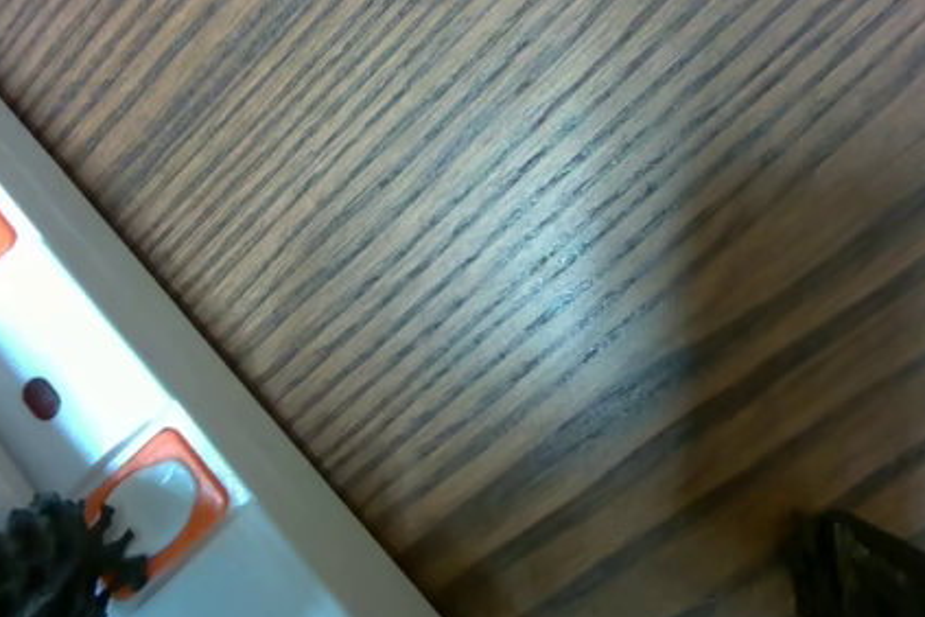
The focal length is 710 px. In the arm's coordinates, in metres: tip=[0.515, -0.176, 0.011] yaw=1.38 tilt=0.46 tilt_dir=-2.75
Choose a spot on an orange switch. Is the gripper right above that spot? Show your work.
Orange switch: at (162, 489)
Where the gripper would land: (494, 495)
Error right in the picture ≈ -0.046 m
Error up in the picture ≈ 0.003 m
Picture right, in the arm's axes = (cos(yaw), sin(yaw)) = (cos(1.38), sin(1.38)) = (0.190, 0.982)
Picture up, in the arm's axes = (-sin(yaw), cos(yaw)) = (-0.982, 0.190)
Move = error right · picture right + error up · picture up = -0.046 · (0.190, 0.982) + 0.003 · (-0.982, 0.190) = (-0.012, -0.045) m
Goal = tip + move = (0.515, -0.176) + (-0.012, -0.045) = (0.503, -0.221) m
Length of the move = √((-0.012)² + (-0.045)²) = 0.047 m
Lined up (within 0.02 m)? 0.047 ≥ 0.02, so no
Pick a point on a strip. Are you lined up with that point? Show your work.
Strip: at (274, 528)
Where the gripper would land: (494, 495)
Error right in the picture ≈ -0.029 m
Error up in the picture ≈ -0.002 m
Picture right, in the arm's axes = (cos(yaw), sin(yaw)) = (cos(1.38), sin(1.38)) = (0.190, 0.982)
Picture up, in the arm's axes = (-sin(yaw), cos(yaw)) = (-0.982, 0.190)
Move = error right · picture right + error up · picture up = -0.029 · (0.190, 0.982) + (-0.002) · (-0.982, 0.190) = (-0.004, -0.029) m
Goal = tip + move = (0.515, -0.176) + (-0.004, -0.029) = (0.511, -0.205) m
Length of the move = √((-0.004)² + (-0.029)²) = 0.029 m
Lined up (within 0.02 m)? 0.029 ≥ 0.02, so no
